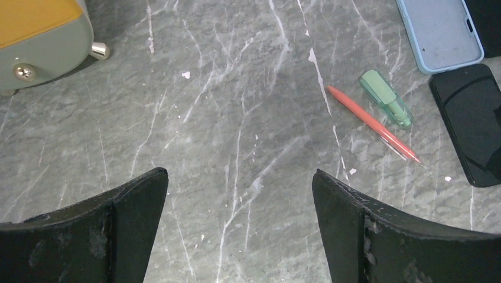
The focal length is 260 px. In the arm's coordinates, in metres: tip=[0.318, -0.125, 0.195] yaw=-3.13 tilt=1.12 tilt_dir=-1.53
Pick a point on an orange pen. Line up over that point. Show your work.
Orange pen: pixel (364, 116)
Where the gripper would land: (254, 189)
Error right in the image ≈ 0.138 m
Error up in the image ≈ 0.091 m
Image right, in the arm's axes = (cos(yaw), sin(yaw)) = (cos(-3.13), sin(-3.13)) = (-1.000, -0.012)
Image up, in the arm's axes = (-sin(yaw), cos(yaw)) = (0.012, -1.000)
Move = error right × image right + error up × image up = 0.138 × (-1.000, -0.012) + 0.091 × (0.012, -1.000) = (-0.137, -0.093) m
Target = tip + move = (0.318, -0.125) + (-0.137, -0.093) = (0.181, -0.218) m
Distance to move = √((-0.137)² + (-0.093)²) = 0.166 m
Lined up before the move (within 0.02 m)? 0.166 ≥ 0.02, so no
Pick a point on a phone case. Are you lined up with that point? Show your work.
Phone case: pixel (446, 45)
Where the gripper would land: (254, 189)
Error right in the image ≈ 0.253 m
Error up in the image ≈ 0.189 m
Image right, in the arm's axes = (cos(yaw), sin(yaw)) = (cos(-3.13), sin(-3.13)) = (-1.000, -0.012)
Image up, in the arm's axes = (-sin(yaw), cos(yaw)) = (0.012, -1.000)
Move = error right × image right + error up × image up = 0.253 × (-1.000, -0.012) + 0.189 × (0.012, -1.000) = (-0.251, -0.192) m
Target = tip + move = (0.318, -0.125) + (-0.251, -0.192) = (0.067, -0.317) m
Distance to move = √((-0.251)² + (-0.192)²) = 0.316 m
Lined up (within 0.02 m)? 0.316 ≥ 0.02, so no
